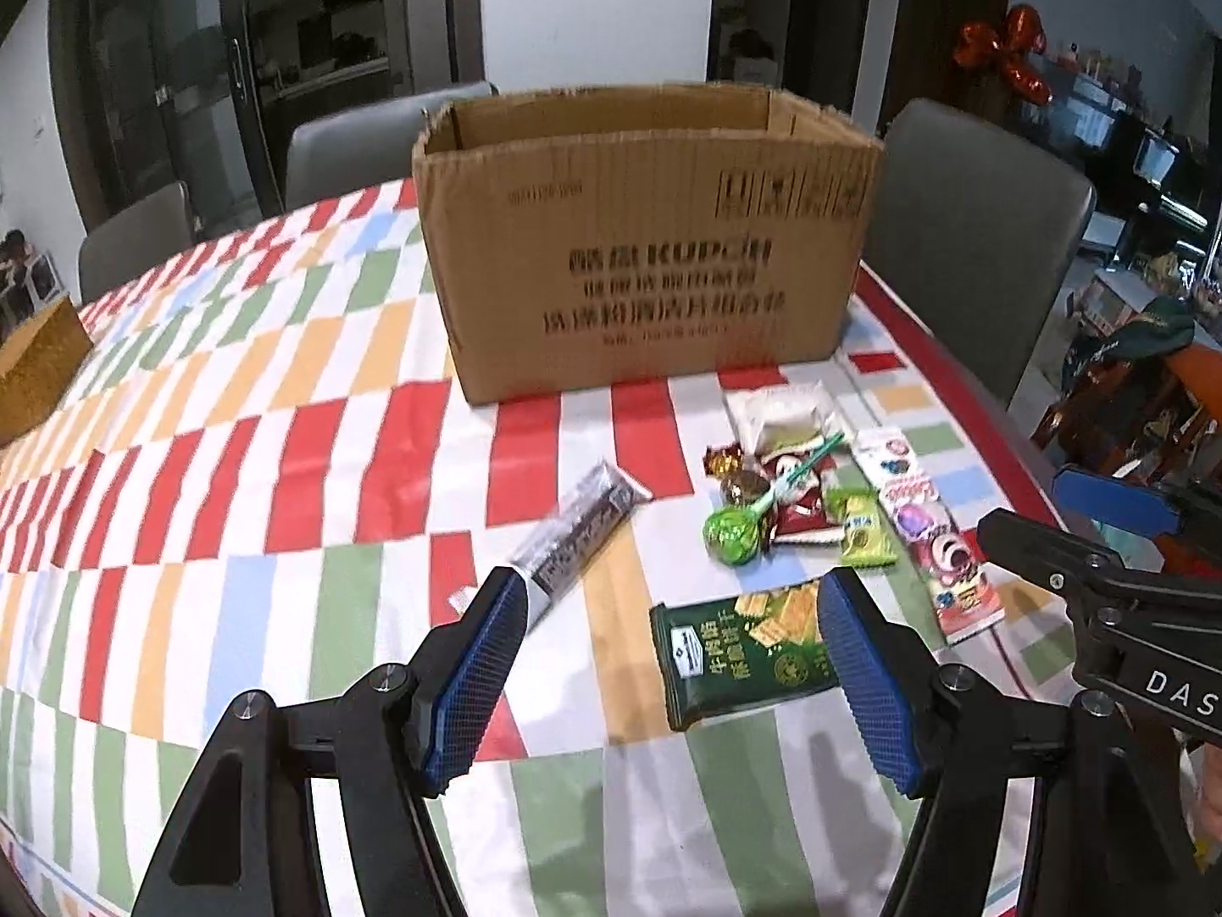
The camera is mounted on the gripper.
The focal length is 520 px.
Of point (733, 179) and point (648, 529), point (733, 179) is higher.
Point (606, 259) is 8.8 cm above the table.
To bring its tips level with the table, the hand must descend 8.8 cm.
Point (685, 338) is 3.1 cm above the table.
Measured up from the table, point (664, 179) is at 12.7 cm.
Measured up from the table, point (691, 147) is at 14.3 cm.
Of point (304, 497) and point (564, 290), point (564, 290) is higher.
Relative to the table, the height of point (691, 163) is 13.5 cm.
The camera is 20.9 cm above the table.
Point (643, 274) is 7.6 cm above the table.
